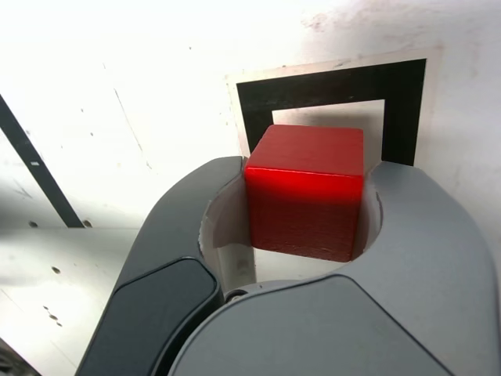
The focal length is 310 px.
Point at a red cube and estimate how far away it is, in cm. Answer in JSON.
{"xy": [304, 189], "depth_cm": 10.5}
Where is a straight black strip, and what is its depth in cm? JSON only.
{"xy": [31, 164], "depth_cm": 24.6}
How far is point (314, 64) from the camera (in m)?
0.16
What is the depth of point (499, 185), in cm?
17.6
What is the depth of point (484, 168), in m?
0.17
